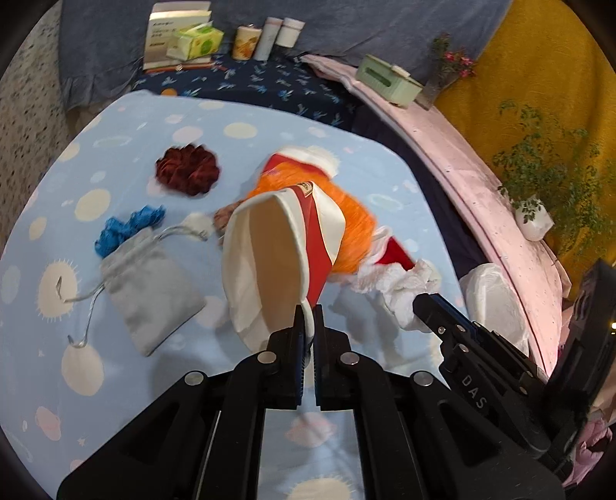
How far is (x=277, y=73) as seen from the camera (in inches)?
24.70

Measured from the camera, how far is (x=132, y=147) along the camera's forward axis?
0.24 m

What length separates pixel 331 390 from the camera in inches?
2.61

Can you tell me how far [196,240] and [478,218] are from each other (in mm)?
543

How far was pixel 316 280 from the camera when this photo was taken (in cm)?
12.3

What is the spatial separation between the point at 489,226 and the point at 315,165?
431mm

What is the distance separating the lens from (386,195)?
1.217ft

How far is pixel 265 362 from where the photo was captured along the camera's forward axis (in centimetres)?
7.4

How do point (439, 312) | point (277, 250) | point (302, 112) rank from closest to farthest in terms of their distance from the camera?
point (277, 250)
point (439, 312)
point (302, 112)

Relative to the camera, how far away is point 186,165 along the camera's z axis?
0.22 meters

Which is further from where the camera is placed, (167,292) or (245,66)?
(245,66)

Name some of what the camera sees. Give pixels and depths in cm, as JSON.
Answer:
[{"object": "pink ledge", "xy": [462, 153], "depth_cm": 69.8}, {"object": "blue scrunchie", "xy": [130, 227], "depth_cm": 17.5}, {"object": "green box", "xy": [389, 78], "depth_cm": 54.7}, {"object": "crushed red-and-white paper cup", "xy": [285, 250], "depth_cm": 11.6}, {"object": "blue spotted tablecloth", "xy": [269, 130], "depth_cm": 35.0}, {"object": "dark red scrunchie", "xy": [189, 169], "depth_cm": 21.7}]

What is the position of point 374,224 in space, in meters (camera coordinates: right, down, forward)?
(0.067, -0.026, 0.234)

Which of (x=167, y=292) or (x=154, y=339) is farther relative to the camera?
(x=167, y=292)

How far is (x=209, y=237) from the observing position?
0.22 meters

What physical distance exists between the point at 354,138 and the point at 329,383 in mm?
472

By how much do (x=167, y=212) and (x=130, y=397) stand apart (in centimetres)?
18.2

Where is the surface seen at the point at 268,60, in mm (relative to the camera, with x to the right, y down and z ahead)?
(-155, -727, 689)
